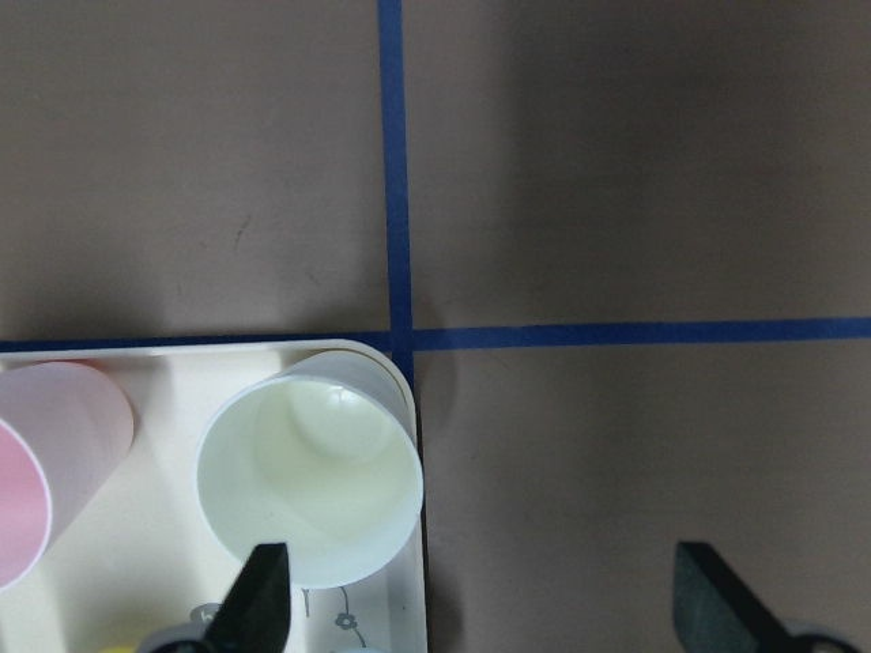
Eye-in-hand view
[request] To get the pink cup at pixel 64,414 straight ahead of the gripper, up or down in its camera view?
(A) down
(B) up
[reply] (B)
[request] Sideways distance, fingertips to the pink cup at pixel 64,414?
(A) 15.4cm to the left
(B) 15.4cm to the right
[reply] (A)
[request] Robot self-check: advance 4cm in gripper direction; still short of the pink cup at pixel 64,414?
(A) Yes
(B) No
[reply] (A)
